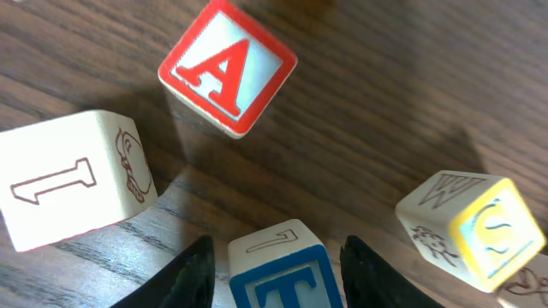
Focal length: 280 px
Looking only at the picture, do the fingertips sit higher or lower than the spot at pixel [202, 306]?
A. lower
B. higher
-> B. higher
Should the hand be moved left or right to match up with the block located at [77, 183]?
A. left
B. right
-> A. left
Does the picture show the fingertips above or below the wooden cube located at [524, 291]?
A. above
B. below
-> A. above
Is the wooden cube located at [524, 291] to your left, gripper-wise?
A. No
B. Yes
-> A. No
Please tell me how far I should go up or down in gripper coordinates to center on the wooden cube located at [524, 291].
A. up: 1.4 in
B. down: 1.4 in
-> B. down: 1.4 in
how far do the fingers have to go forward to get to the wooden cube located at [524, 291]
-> 0.5 in
